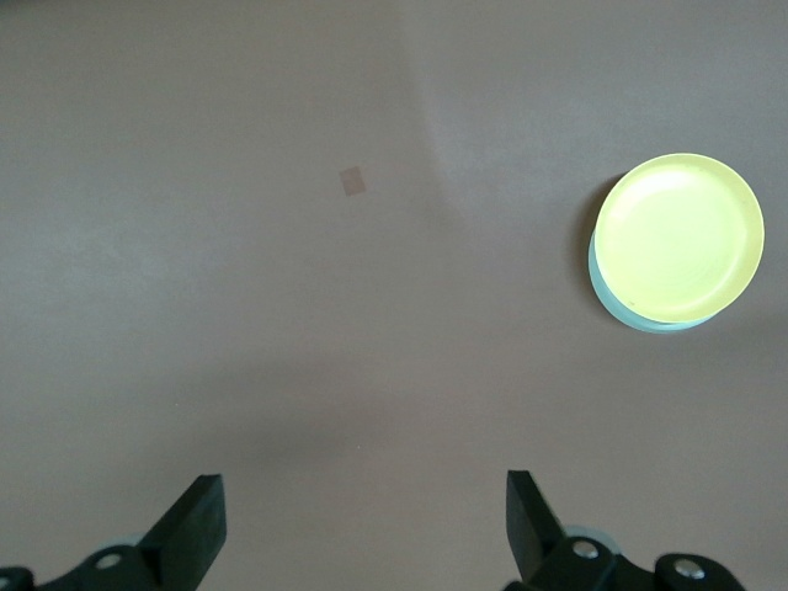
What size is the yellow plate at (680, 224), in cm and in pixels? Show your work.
Real span ≈ 18.1 cm
Edges: (595, 238), (763, 238)
Apparent span = 763 − 595 = 168 px
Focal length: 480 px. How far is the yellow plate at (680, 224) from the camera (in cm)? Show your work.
Depth = focal length × real span ÷ apparent span = 480 × 18.1 ÷ 168 = 51.7 cm
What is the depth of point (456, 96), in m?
0.536
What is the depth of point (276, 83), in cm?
53.8
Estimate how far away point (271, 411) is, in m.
0.576
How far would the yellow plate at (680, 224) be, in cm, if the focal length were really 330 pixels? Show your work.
Depth = focal length × real span ÷ apparent span = 330 × 18.1 ÷ 168 = 35.6 cm
